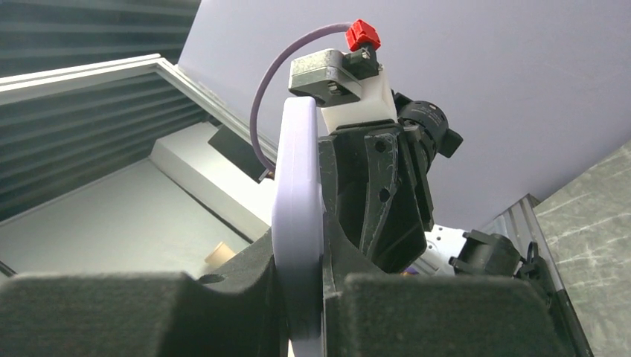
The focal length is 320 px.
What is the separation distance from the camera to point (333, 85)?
21.7 centimetres

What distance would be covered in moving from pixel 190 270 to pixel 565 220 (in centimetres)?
293.5

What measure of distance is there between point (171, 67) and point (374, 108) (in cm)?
78.6

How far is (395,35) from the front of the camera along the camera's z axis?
0.647 m

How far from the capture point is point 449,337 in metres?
0.030

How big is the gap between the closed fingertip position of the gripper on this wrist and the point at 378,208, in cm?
8.2

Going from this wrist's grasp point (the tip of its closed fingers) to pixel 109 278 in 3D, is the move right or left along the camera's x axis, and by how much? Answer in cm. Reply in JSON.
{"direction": "left", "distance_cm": 1.7}

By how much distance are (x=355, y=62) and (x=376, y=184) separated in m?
0.083

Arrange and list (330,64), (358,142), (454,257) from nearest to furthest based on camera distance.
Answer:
(330,64) → (358,142) → (454,257)

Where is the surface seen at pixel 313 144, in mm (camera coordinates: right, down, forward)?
(-2, -10, 101)

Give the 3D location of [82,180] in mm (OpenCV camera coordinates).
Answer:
(-2154, 30, 2887)

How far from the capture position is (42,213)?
2.622 m

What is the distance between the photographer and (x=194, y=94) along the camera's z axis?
83.7 cm

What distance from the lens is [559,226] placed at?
0.560 meters

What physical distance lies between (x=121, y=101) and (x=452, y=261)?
3.076 m

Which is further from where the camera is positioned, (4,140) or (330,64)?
(4,140)

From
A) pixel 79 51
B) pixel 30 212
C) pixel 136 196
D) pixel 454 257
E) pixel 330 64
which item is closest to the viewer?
pixel 330 64

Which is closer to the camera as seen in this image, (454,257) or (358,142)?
(358,142)

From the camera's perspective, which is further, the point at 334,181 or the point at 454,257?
the point at 454,257

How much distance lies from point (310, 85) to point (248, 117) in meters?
0.660

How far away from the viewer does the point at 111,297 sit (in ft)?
0.108

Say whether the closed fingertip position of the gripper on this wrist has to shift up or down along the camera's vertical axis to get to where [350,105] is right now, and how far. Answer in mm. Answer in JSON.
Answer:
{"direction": "up", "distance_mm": 72}

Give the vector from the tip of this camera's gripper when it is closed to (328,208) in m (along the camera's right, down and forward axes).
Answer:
(0.011, 0.005, 0.090)

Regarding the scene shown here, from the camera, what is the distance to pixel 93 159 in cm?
285.9

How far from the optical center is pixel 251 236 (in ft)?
11.130

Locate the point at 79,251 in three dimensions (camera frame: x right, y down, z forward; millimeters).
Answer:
(-1951, 597, 2573)

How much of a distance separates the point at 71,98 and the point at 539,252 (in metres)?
2.909
